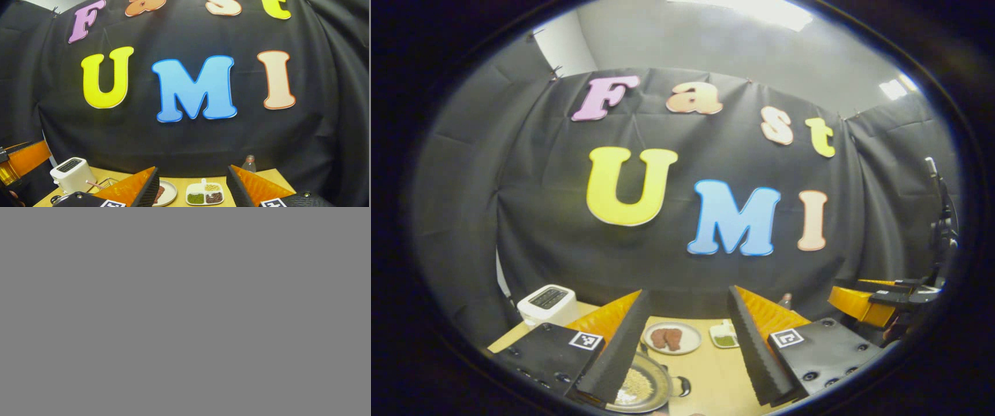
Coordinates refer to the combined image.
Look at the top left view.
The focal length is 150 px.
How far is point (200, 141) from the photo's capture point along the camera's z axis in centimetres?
63.9

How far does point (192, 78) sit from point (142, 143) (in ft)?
1.349

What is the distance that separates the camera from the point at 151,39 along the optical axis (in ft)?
1.967

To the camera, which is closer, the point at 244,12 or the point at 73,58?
the point at 244,12

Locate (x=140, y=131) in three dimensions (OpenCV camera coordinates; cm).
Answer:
(-20.2, 14.6, 65.8)

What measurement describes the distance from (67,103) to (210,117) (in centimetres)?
80.0

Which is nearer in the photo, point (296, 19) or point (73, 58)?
point (296, 19)

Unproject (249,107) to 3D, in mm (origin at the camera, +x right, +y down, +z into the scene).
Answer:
(276, 18, 593)

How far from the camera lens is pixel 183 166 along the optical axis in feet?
2.187

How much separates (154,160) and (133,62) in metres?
0.533

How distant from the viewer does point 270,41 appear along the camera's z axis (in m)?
0.537

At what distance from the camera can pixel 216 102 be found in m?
0.603

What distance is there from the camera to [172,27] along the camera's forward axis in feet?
1.912

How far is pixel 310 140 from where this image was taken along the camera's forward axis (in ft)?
1.781

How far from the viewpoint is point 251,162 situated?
0.469m

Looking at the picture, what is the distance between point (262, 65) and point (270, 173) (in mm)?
598
